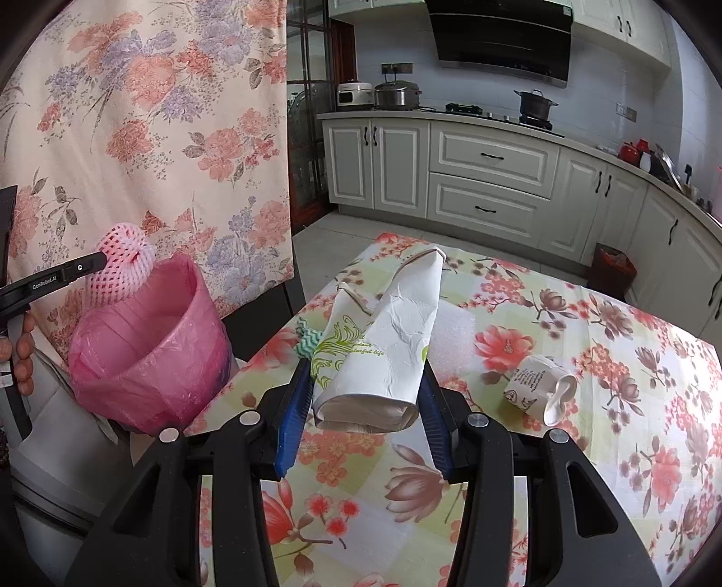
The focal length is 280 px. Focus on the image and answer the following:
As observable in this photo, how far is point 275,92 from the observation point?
47.7 cm

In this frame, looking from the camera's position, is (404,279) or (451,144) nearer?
(404,279)

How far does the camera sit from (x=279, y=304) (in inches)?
30.64

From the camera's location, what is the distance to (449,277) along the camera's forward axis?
0.394 m

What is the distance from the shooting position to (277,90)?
477 millimetres

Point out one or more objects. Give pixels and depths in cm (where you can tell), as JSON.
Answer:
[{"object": "flower-patterned tablecloth", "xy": [632, 407]}, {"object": "bin", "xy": [149, 357], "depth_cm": 20.4}, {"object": "crushed printed paper cup", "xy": [542, 389], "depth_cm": 19.5}]

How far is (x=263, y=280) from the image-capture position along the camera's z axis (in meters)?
0.665

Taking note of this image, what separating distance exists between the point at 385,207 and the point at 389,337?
1.820 metres

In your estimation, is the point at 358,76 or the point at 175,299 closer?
the point at 175,299

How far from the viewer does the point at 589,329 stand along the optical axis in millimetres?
291

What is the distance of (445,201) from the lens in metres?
1.559

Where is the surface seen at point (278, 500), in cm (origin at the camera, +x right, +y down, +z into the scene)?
(-7.0, 16.9, 18.0)

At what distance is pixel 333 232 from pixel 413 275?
5.871 feet

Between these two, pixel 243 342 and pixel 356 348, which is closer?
pixel 356 348

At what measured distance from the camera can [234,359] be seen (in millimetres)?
373

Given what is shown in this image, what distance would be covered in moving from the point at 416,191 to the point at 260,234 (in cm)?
126.5

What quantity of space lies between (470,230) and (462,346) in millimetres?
1528

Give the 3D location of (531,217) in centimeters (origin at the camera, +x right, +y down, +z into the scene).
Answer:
(95.7, -45.9, 132.1)
